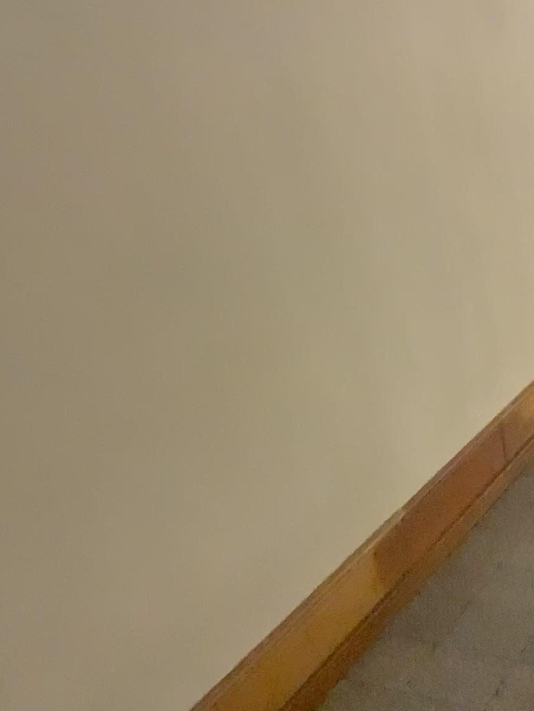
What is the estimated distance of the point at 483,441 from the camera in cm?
314

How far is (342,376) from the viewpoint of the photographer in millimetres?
2461

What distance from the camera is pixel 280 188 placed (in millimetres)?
2225

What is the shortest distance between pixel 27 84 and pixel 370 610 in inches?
61.8

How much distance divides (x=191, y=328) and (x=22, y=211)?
48cm

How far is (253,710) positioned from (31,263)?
1.09 m

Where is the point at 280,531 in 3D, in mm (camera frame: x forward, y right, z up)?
(2271, 32, -400)

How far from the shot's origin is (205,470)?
204cm

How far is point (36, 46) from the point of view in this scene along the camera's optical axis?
1633mm

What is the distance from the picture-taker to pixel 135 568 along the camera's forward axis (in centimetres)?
187

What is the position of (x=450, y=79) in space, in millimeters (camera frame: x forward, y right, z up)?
(2913, 542, 814)

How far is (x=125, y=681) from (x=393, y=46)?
1725 millimetres

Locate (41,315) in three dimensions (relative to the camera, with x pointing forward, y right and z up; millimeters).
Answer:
(1661, -373, 67)

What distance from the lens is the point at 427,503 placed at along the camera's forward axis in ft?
9.21

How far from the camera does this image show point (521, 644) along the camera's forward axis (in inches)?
94.0

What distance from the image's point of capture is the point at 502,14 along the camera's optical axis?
3.22 m
